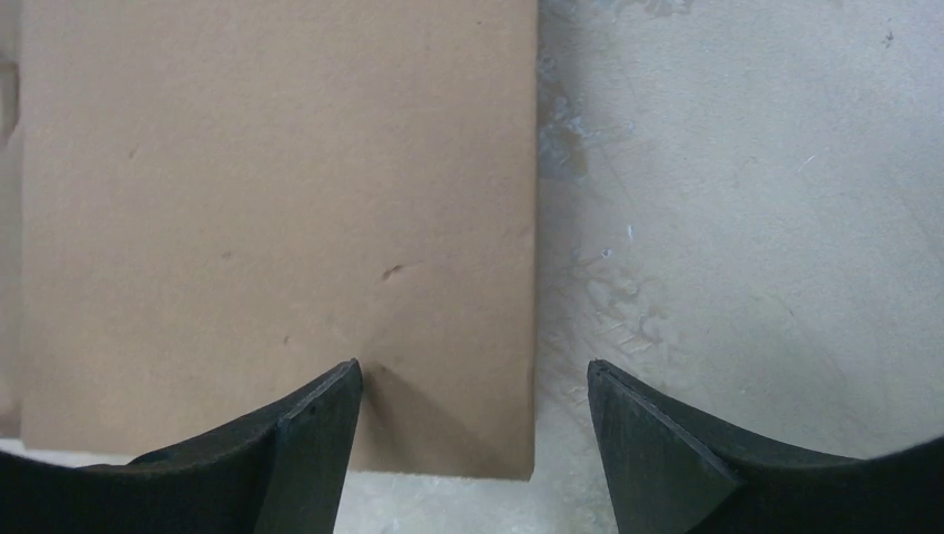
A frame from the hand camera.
(1) sideways offset the cardboard at <279, 149> vs gripper
(in centimeters) A rough figure will do.
Solution: left by 6 centimetres
(2) With 4 centimetres more along my pointing direction, would I still be short of the cardboard at <279, 149>? Return a boolean.
Solution: true
